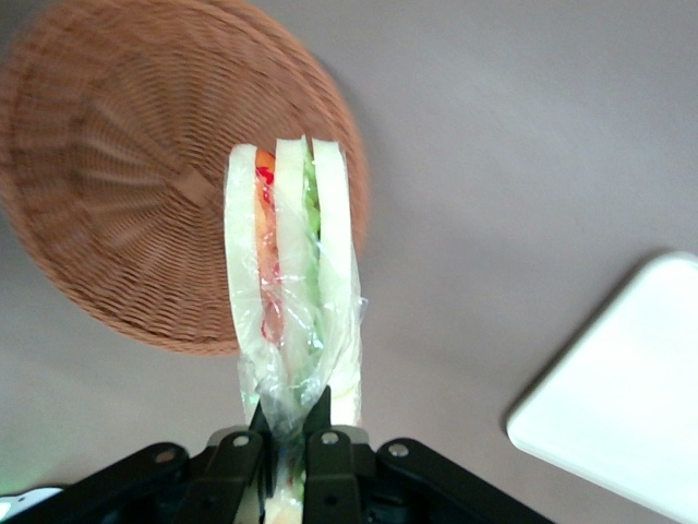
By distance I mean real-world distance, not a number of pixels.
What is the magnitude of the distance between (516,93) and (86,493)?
14.51 inches

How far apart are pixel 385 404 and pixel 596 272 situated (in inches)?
10.09

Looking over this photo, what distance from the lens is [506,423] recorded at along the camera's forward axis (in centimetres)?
47.8

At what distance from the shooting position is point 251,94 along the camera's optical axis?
0.336 metres

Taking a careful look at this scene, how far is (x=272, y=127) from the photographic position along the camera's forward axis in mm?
344

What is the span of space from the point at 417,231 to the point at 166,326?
0.814 feet

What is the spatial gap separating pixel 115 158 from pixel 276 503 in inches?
13.30

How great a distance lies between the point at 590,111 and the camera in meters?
0.346

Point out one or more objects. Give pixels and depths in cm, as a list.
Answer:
- sandwich [289, 289]: 13.3 cm
- basket [131, 186]: 36.8 cm

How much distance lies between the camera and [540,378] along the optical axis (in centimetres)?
45.4

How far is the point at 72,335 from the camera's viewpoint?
45.1cm

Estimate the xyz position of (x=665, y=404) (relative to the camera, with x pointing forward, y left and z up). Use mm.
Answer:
(459, -342, -149)

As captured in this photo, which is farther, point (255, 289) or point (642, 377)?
point (642, 377)

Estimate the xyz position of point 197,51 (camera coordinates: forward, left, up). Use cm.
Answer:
(32.3, 11.9, 16.6)

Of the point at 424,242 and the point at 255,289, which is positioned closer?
the point at 255,289

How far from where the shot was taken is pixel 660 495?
51.3 cm

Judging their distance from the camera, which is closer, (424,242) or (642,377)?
(424,242)

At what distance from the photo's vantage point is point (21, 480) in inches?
21.34
